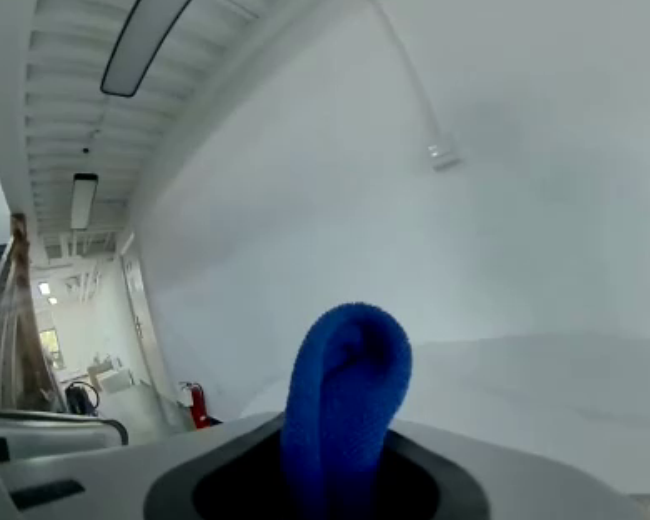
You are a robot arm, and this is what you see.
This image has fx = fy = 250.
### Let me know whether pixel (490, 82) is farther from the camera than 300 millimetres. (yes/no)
Yes.

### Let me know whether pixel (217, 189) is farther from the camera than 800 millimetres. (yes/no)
Yes.

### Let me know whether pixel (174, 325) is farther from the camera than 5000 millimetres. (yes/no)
No.

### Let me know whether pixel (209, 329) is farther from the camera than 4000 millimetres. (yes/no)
No.

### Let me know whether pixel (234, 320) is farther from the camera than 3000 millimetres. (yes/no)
No.

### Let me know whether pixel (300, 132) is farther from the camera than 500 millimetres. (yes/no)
Yes.

